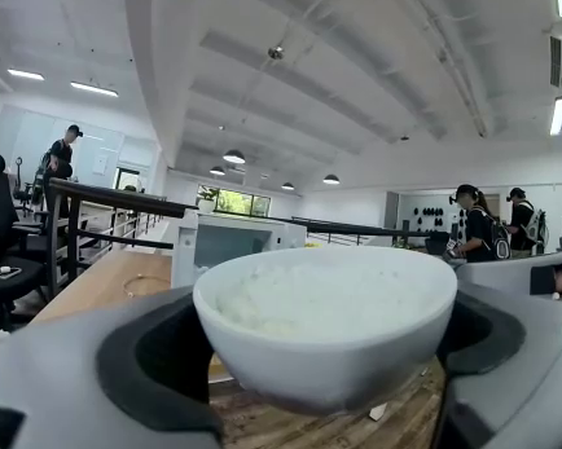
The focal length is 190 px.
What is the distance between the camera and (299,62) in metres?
2.671

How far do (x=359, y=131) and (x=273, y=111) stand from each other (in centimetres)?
232.3

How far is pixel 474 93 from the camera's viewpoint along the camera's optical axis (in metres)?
1.758

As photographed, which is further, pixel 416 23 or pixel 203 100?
pixel 203 100

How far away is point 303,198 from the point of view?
6.697 meters

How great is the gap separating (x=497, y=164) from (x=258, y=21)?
18.727 ft

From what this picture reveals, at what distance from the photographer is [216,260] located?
0.924 m

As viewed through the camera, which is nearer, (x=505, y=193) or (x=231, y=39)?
(x=231, y=39)

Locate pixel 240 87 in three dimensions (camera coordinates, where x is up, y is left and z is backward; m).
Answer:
(2.818, 0.976, -3.529)

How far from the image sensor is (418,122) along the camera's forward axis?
3.207 m

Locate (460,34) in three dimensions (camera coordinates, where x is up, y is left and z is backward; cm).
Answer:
(217.2, -198.1, -97.2)

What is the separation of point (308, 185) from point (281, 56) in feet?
16.346

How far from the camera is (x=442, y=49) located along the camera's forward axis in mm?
1303

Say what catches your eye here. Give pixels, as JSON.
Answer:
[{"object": "bowl", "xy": [326, 316]}]

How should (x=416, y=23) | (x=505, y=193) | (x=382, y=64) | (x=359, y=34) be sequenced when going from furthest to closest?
(x=505, y=193), (x=382, y=64), (x=359, y=34), (x=416, y=23)

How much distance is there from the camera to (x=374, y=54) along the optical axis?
80.86 inches

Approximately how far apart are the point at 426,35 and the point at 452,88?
5.081ft

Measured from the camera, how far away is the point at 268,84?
11.089 feet
